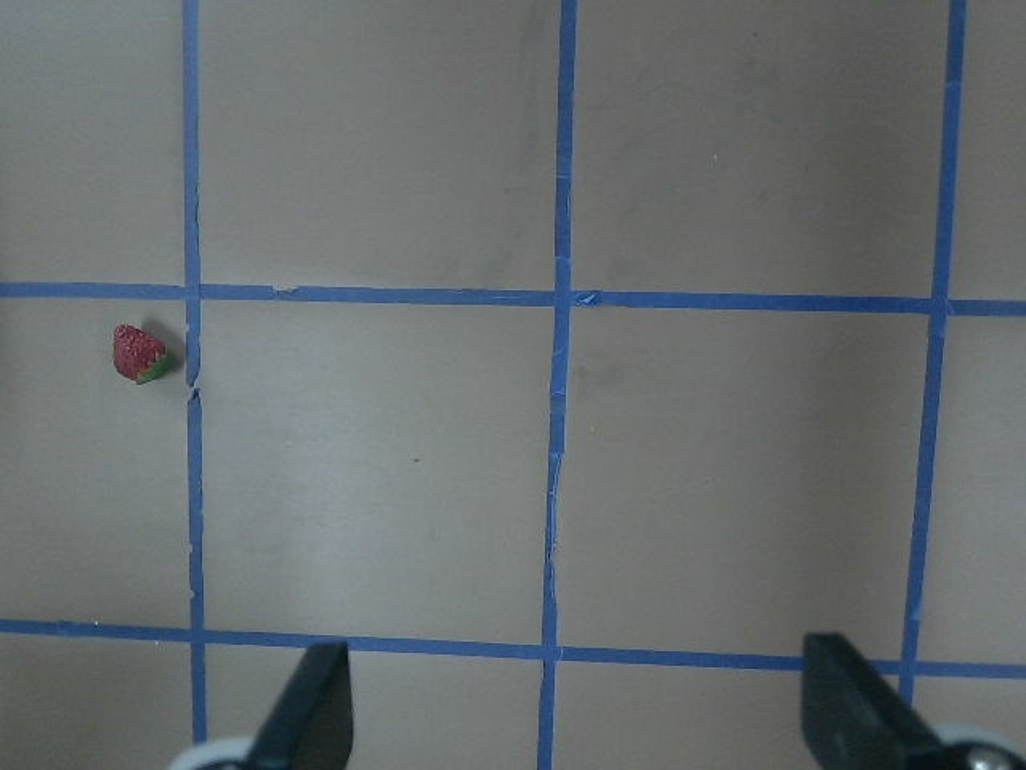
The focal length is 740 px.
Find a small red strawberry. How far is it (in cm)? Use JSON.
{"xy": [140, 353], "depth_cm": 47.1}
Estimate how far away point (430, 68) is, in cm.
47.1
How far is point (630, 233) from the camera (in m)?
0.475
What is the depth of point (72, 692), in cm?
52.7
